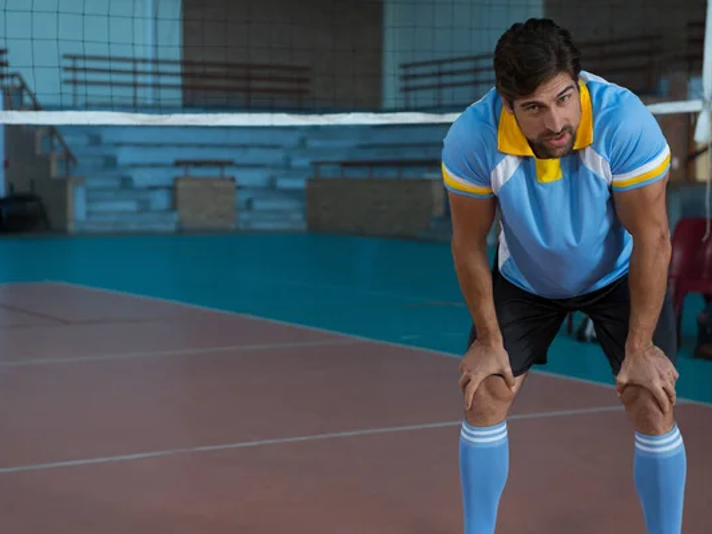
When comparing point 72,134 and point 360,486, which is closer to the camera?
point 360,486

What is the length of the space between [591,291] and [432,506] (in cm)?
107

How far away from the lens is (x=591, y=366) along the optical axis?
263 inches

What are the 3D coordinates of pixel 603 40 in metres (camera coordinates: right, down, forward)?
(4.02, -3.68, 19.95)

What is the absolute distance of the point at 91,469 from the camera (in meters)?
4.37

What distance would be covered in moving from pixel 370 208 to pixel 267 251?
4.52m

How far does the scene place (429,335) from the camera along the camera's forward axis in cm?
794

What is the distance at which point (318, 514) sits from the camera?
12.5 ft

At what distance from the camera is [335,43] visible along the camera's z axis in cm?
2572

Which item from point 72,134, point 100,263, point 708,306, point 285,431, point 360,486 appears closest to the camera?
point 360,486

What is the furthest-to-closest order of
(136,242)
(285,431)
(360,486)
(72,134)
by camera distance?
(72,134) → (136,242) → (285,431) → (360,486)

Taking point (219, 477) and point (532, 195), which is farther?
point (219, 477)

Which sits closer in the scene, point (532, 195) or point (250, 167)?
point (532, 195)

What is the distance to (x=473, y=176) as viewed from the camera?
292 centimetres

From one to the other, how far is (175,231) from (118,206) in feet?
3.91

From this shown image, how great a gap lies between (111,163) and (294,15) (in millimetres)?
5284

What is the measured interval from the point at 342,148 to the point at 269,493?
20.1 meters

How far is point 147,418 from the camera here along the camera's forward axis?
5.24m

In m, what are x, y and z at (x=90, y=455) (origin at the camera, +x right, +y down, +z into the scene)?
(-0.99, 0.70, 4.57)

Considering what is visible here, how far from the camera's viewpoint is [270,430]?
5.01 meters

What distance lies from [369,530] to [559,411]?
1.93 meters

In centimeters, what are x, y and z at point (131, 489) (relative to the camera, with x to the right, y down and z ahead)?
(-75, 74, 410)

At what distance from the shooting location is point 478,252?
9.83 ft
